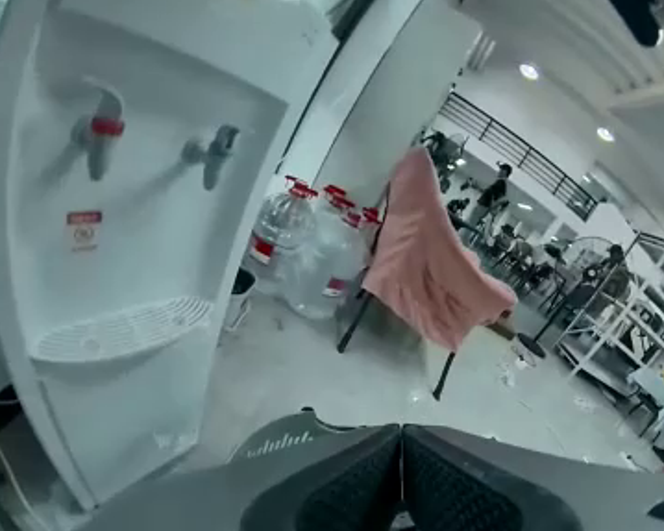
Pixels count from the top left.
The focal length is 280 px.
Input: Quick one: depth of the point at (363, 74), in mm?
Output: 1453mm.
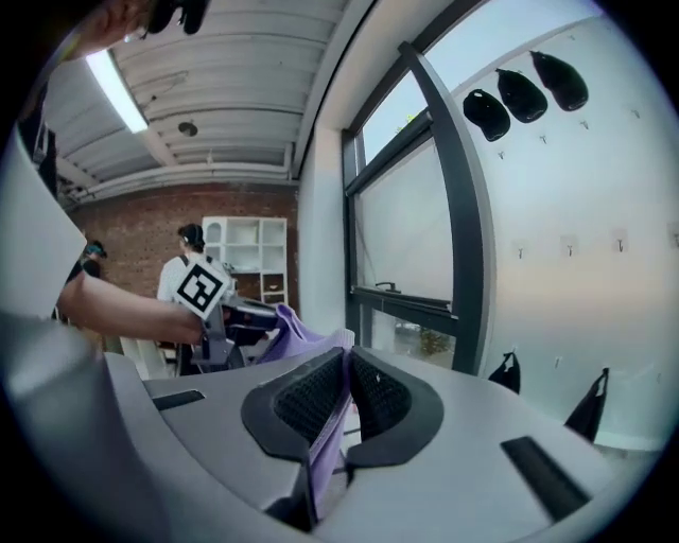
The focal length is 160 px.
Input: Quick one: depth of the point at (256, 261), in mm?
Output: 1714mm.
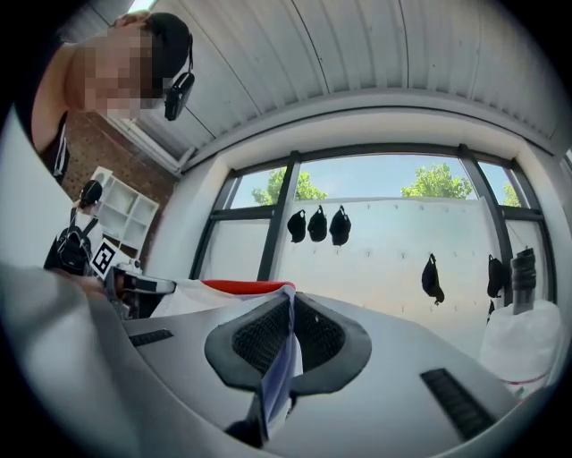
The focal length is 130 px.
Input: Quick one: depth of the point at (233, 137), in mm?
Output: 1224mm.
